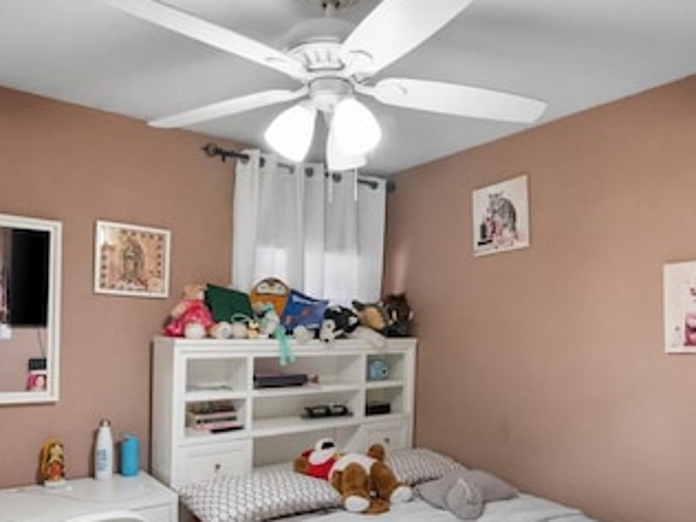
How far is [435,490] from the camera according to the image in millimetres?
2555

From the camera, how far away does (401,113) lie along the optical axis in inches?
111

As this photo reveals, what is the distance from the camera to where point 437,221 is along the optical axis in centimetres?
349

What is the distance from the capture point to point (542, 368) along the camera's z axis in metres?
2.76

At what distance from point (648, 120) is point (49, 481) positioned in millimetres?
2985

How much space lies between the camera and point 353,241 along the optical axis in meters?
3.64

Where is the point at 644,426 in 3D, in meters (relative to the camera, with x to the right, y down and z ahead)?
(1.26, 0.70, 2.30)

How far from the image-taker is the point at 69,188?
2808 mm

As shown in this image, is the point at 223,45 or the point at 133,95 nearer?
the point at 223,45

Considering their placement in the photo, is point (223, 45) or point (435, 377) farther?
point (435, 377)

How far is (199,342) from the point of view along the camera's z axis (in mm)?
2767

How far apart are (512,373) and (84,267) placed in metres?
2.14

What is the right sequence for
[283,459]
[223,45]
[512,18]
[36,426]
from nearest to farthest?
[223,45], [512,18], [36,426], [283,459]

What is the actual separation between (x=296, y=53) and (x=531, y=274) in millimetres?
1728

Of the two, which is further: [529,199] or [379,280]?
[379,280]

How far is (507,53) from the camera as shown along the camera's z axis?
219 centimetres

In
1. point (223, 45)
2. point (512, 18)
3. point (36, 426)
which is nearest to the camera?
point (223, 45)

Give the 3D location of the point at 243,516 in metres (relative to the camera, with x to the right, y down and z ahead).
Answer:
(-0.42, 1.04, 2.26)

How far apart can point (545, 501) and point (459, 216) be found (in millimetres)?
1608

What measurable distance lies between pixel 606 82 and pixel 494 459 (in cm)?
188

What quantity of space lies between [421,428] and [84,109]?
244 centimetres

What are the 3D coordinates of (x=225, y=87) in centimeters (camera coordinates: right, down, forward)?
(-50, -71, 259)

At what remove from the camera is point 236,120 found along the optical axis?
2.98 meters
